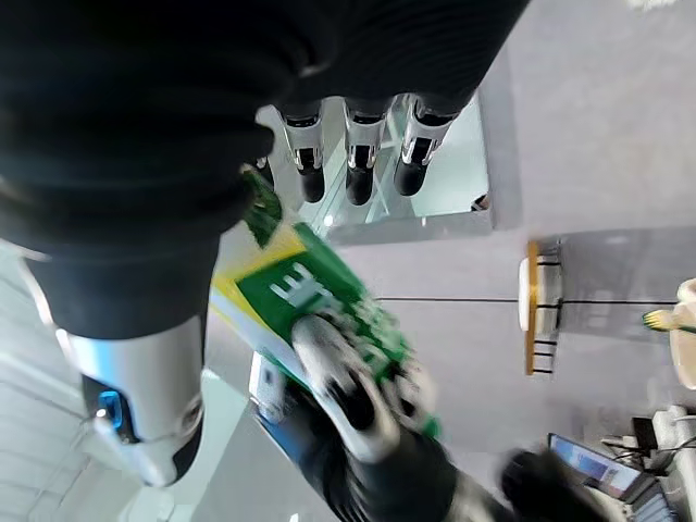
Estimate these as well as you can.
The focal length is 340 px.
The distance between the camera and the spot at pixel [670, 265] comes out to 22.4 inches.
Between the spot at pixel [160, 336] and the spot at pixel [647, 474], the one that lies farther from the camera is the spot at pixel [647, 474].
Going straight from the spot at pixel [647, 474] to the spot at pixel [662, 505] covers 2.6 inches.
Seen from the camera, the spot at pixel [662, 505] lies at a depth of 29.8 inches.
The distance between the lens and the spot at pixel [621, 209] is 20.9 inches.
Along the camera's viewing axis, the spot at pixel [483, 84] is 18.5 inches out.
